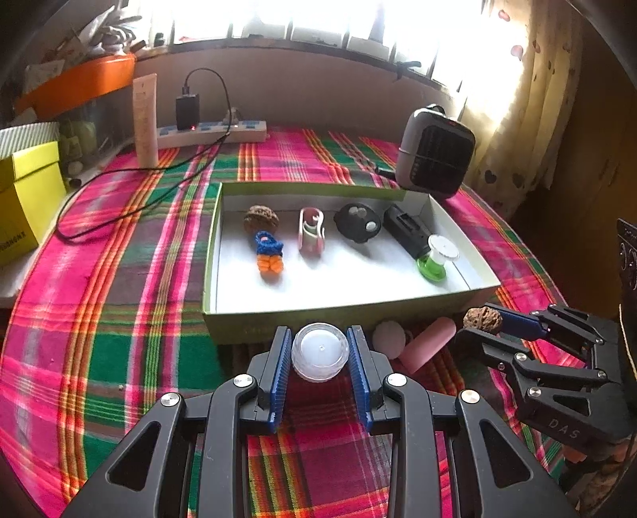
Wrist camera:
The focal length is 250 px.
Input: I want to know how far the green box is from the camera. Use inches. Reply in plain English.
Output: From the lens, the green box is about 5.6 in away.
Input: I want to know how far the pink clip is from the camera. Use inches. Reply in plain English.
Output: From the lens, the pink clip is about 8.6 in away.
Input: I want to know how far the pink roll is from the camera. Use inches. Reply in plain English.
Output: From the lens, the pink roll is about 5.8 in away.
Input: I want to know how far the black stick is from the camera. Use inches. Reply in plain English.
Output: From the lens, the black stick is about 9.4 in away.
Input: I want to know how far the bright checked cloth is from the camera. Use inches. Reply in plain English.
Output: From the lens, the bright checked cloth is about 6.2 in away.
